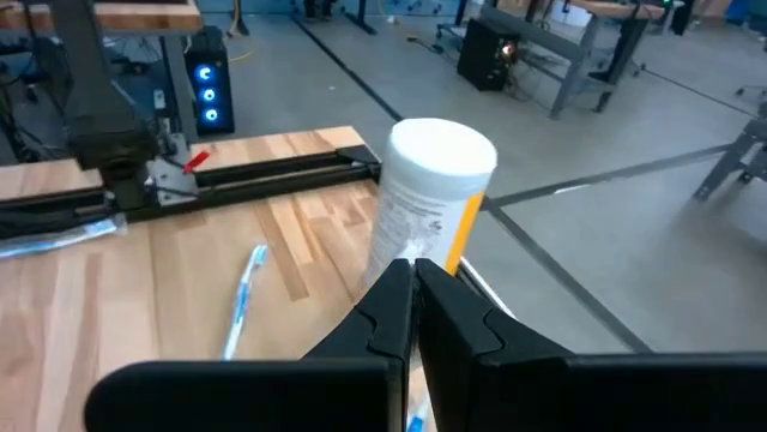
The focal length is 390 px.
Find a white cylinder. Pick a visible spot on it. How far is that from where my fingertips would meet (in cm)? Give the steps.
Where the fingertips would meet: at (419, 279), depth ≈ 10.9 cm
White cylinder: at (440, 157), depth ≈ 35.1 cm
Ahead = object depth - fingertip depth = 35.1 - 10.9 = 24.2 cm
Right of the fingertips ≈ 4.2 cm
Down from the fingertips ≈ -6.8 cm
Straight-line distance = sqrt(ahead^2 + right^2 + down^2) = sqrt(24.2^2 + 4.2^2 + (-6.8)^2) = 25.5 cm
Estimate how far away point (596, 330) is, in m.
1.552
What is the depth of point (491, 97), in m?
3.307
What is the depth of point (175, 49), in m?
1.403
